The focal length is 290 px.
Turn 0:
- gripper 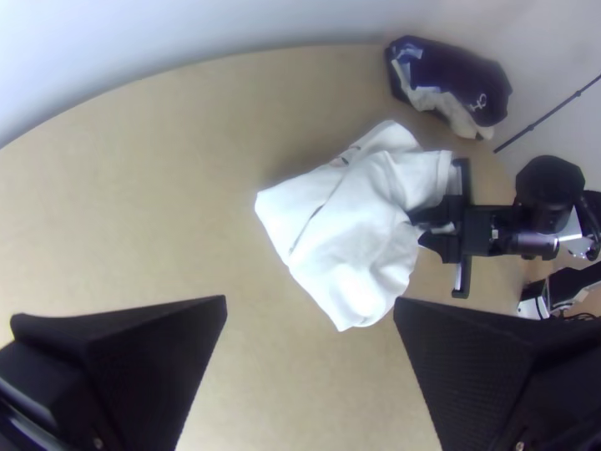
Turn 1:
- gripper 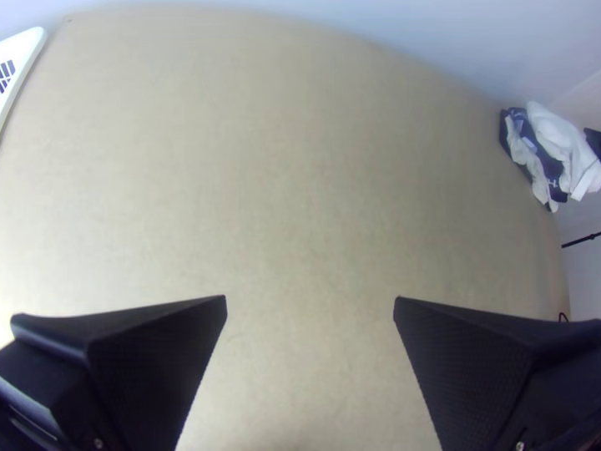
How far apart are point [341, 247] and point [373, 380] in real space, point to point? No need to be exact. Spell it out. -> Fifteen centimetres
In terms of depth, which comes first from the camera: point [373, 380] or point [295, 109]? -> Point [373, 380]
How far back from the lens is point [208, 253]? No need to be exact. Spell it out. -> Twenty-six centimetres
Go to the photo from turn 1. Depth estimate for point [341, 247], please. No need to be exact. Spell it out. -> Thirty-one centimetres
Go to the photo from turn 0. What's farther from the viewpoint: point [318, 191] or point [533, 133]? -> Point [533, 133]
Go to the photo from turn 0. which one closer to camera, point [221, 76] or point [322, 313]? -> Point [322, 313]
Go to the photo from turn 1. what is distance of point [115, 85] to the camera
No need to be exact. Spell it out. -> Twenty-seven centimetres
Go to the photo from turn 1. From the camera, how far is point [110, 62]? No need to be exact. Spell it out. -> Twenty-seven centimetres
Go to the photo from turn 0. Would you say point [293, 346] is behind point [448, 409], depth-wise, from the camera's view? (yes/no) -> Yes
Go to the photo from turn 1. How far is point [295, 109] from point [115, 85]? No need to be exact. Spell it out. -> Twenty-four centimetres
